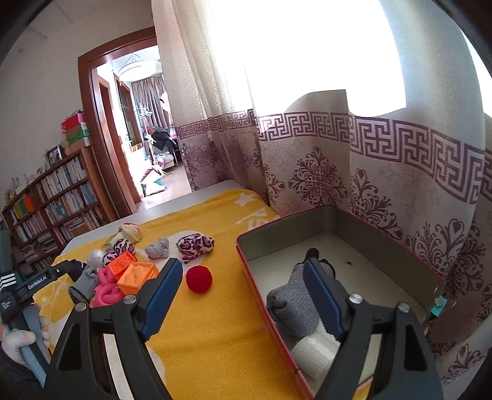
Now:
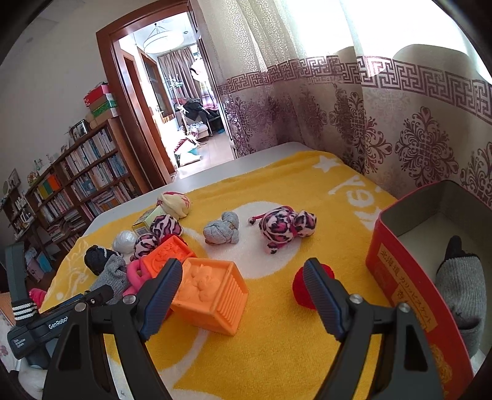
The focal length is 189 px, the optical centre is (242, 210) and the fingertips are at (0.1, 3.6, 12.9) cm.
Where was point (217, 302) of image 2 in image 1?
[142, 282]
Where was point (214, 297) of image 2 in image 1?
[141, 280]
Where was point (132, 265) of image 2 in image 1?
[101, 270]
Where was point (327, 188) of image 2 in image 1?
[236, 219]
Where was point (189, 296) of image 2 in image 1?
[130, 281]
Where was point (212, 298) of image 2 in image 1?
[140, 280]
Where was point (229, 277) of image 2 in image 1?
[150, 271]
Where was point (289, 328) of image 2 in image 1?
[185, 304]
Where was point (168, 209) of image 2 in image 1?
[126, 235]
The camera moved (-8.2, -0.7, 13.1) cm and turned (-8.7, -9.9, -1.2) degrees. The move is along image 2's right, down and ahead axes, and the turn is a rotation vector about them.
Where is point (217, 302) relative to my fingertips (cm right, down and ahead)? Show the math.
In image 1: (142, 282)
Lens distortion: too large to triangulate
Depth: about 13.0 cm
Right of the camera: about -1.9 cm
Down from the camera: about 7.0 cm
From the fingertips = (right, down, depth) - fingertips = (-1.9, 7.0, 13.0) - (0.1, 3.6, 12.9) = (-2.0, 3.4, 0.1) cm
Would closing now pinch that exact spot? no
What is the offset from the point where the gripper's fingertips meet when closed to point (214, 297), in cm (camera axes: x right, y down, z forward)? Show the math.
In image 1: (141, 280)
Lens distortion: too large to triangulate
Depth: about 13.6 cm
Right of the camera: about -2.2 cm
Down from the camera: about 6.8 cm
From the fingertips = (right, down, depth) - fingertips = (-2.2, 6.8, 13.6) - (0.1, 3.6, 12.9) = (-2.3, 3.2, 0.7) cm
Would closing now pinch that exact spot? no
